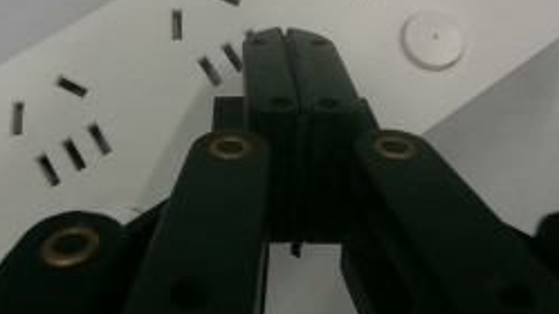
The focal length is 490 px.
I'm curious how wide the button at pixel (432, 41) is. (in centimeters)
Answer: 1.5
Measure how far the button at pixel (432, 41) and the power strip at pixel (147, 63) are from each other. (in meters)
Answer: 0.067
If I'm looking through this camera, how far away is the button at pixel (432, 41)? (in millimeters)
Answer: 115
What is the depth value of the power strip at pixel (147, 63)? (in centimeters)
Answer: 11.4
